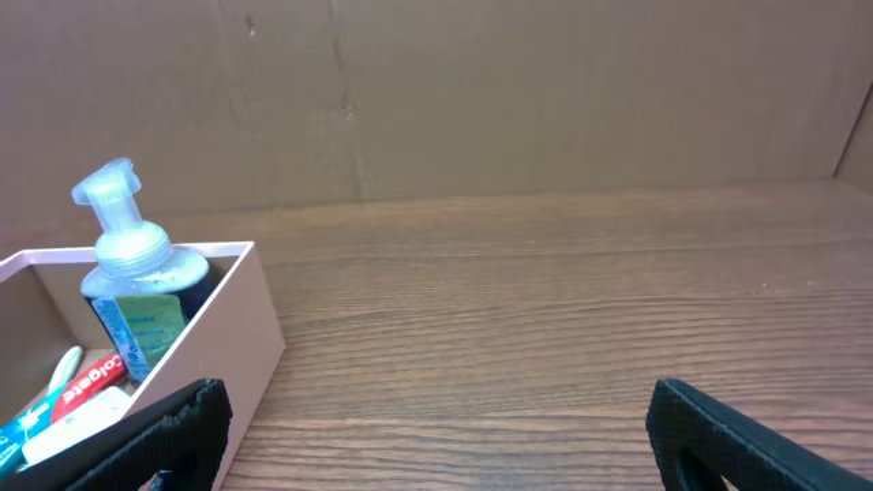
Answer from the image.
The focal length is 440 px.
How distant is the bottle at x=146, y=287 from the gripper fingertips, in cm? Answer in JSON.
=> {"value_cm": 26.9}
